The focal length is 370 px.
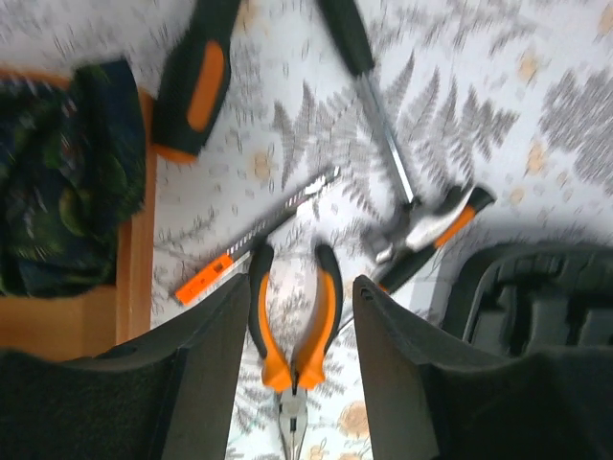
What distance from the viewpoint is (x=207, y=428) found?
0.088 meters

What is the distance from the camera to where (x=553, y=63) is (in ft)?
0.768

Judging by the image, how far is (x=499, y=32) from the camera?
0.733ft

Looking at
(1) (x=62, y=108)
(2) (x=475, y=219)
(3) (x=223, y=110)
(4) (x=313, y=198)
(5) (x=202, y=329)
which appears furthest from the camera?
(2) (x=475, y=219)

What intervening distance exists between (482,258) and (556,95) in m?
0.117

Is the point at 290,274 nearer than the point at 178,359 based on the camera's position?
No

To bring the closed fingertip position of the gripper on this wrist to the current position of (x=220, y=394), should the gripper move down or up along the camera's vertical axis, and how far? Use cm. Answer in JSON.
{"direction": "down", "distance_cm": 2.5}

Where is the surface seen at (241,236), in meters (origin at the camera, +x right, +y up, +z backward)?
(-0.040, 0.000, -0.221)

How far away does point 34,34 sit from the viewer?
7.09 inches

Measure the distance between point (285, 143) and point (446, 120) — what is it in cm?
10.1

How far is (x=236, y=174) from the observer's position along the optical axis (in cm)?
21.3

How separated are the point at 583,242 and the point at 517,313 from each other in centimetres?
7.9

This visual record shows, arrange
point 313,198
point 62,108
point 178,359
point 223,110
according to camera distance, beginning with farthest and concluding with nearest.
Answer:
1. point 313,198
2. point 223,110
3. point 62,108
4. point 178,359

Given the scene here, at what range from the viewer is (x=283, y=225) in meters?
0.224

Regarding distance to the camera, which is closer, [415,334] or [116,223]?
[415,334]

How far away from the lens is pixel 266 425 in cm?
25.3

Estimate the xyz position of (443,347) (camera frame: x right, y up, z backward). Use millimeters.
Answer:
(28, -23, -77)

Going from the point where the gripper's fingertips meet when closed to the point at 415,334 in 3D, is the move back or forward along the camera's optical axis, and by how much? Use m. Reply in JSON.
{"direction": "back", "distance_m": 0.063}

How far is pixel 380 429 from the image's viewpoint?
0.096 metres

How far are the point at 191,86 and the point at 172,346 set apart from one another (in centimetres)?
13.3

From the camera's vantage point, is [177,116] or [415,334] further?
[177,116]

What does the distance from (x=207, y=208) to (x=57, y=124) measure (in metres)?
0.091

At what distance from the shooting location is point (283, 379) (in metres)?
0.227

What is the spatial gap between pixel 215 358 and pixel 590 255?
10.94 inches

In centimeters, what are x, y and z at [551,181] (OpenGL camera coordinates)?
(16.6, 3.7, -25.3)

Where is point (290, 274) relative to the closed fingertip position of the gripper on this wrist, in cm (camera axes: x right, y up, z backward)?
(-0.8, -0.6, -8.3)

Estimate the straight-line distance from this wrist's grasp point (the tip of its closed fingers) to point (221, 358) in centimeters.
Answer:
5.4
